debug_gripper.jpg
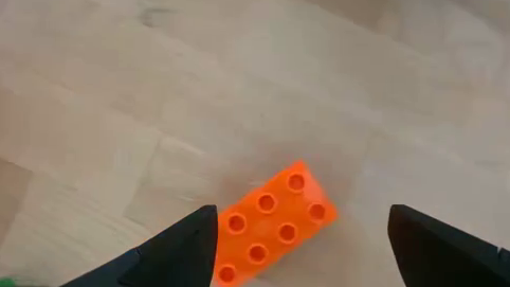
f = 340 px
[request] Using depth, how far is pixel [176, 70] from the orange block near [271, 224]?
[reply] About 90 mm, straight-line.
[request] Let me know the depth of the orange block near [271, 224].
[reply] The camera is 137 mm from the orange block near [271, 224].
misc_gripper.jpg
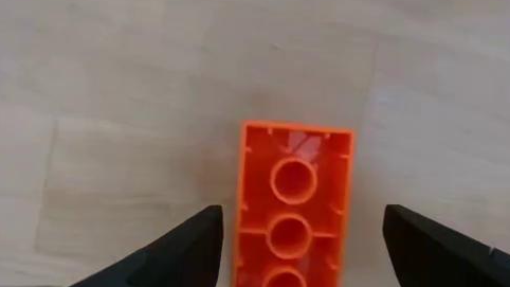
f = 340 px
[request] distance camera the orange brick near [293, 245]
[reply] I'd estimate 87 mm.
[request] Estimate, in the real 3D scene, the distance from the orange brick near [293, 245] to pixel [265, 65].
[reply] About 56 mm, straight-line.
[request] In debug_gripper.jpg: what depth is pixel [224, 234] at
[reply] Pixel [224, 234] sits about 137 mm away.
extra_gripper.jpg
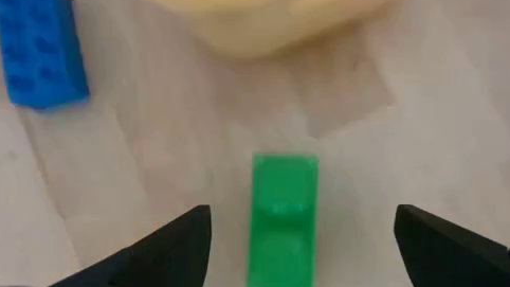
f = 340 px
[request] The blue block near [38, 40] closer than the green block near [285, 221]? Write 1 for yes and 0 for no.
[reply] 0
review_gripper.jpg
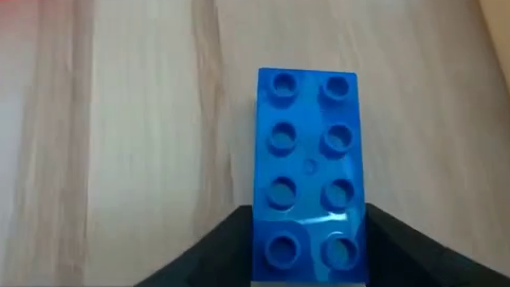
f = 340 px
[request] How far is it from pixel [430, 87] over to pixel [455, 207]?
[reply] Roughly 46 mm.
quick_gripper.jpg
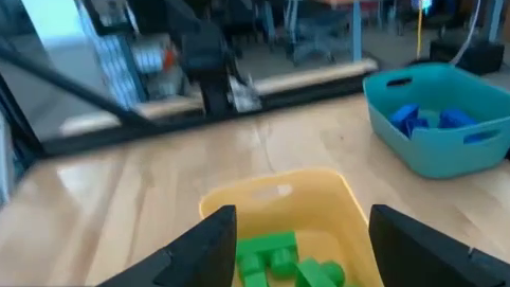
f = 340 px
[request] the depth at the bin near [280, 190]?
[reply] 344 mm from the camera.
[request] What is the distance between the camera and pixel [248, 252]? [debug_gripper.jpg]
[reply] It's roughly 135 mm from the lens.
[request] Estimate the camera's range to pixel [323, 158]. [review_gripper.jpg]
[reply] Roughly 99 mm.
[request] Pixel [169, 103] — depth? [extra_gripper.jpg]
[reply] The camera is 180 mm from pixel [169, 103].
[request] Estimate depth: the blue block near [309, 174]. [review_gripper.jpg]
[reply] 97 mm or so.
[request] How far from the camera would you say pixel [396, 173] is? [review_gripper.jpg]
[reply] 115 mm.
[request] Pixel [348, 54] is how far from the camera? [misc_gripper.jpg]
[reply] I'd estimate 112 mm.
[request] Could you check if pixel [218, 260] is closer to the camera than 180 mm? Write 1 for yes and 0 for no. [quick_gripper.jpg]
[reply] 1
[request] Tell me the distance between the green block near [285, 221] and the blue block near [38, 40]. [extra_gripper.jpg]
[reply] They're about 148 mm apart.
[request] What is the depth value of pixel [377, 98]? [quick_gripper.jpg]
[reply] The camera is 525 mm from pixel [377, 98].
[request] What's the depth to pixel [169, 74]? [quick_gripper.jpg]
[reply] Maybe 3074 mm.
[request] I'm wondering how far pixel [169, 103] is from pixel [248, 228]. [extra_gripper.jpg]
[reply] Looks like 76 mm.
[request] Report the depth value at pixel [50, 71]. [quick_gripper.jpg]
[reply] Roughly 581 mm.
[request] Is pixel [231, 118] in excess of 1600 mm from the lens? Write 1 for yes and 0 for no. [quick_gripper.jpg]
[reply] 0
